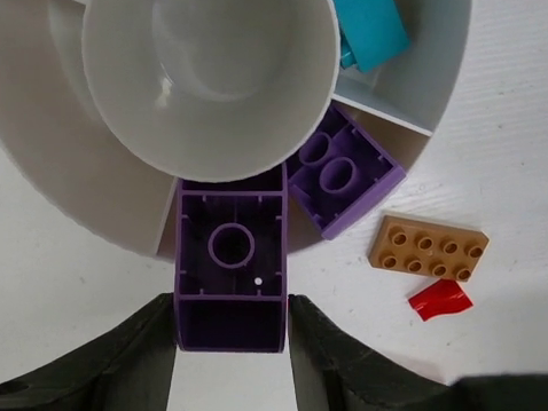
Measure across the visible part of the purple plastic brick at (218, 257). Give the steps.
True size ≈ 3.2 cm
Endpoints: (177, 257), (286, 258)
Size in the image = sqrt((286 - 177)^2 + (258 - 257)^2) = 109 px
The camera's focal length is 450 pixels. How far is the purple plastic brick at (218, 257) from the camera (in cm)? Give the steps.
Distance = focal length * true size / size in the image = 450 * 3.2 / 109 = 13.2 cm
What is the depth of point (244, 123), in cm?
13.2
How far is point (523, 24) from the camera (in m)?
0.211
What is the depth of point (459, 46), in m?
0.132
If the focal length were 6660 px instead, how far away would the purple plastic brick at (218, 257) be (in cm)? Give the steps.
Distance = focal length * true size / size in the image = 6660 * 3.2 / 109 = 195.5 cm
